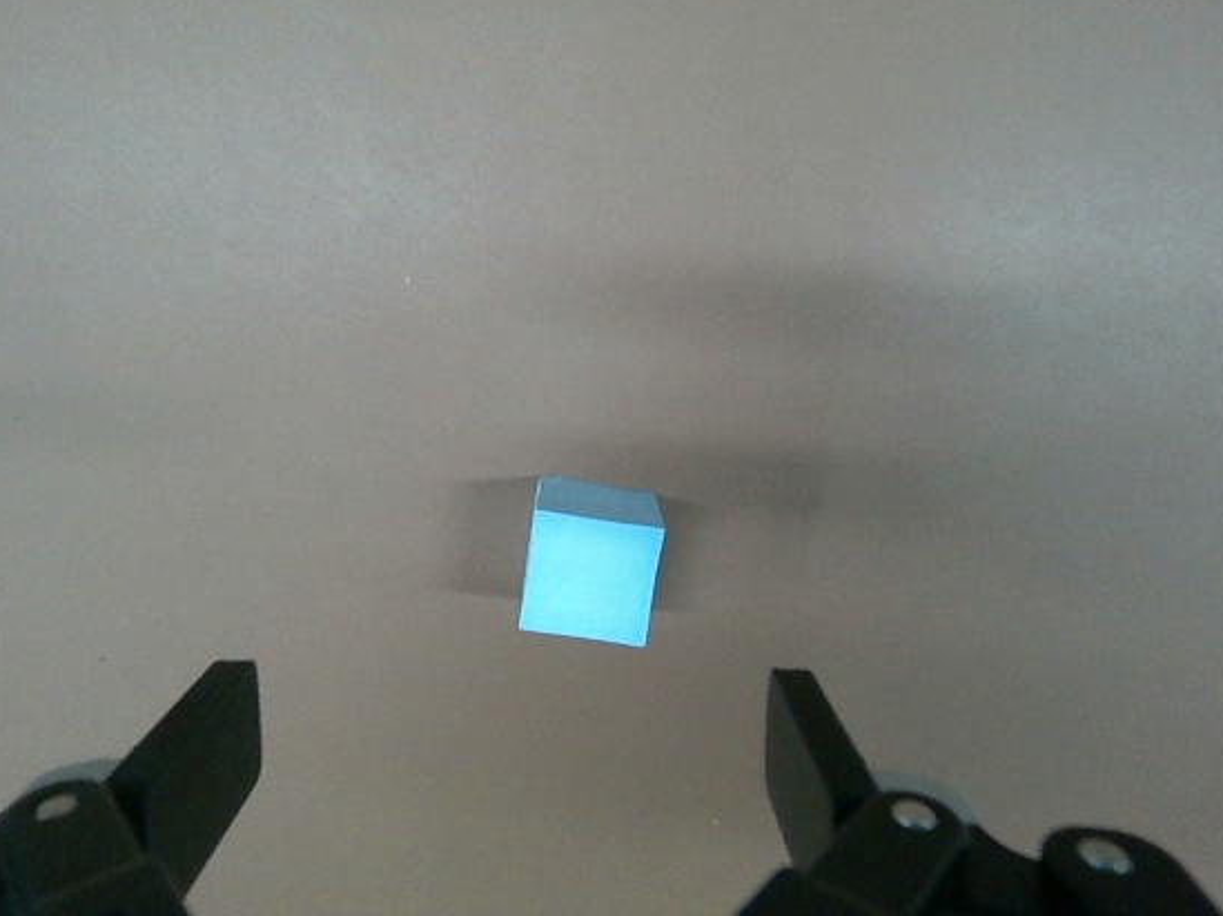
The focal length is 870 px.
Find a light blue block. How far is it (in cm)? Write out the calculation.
Position in the image: (598, 536)
Edges: (583, 637), (603, 486)
Size in the image = √((603 − 583)² + (637 − 486)²) = 152 px
Real size ≈ 7.5 cm
Depth = focal length × real size ÷ size in the image = 870 × 7.5 ÷ 152 = 42.9 cm
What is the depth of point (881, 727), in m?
0.479
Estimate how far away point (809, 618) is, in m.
0.469
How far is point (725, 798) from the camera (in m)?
0.487
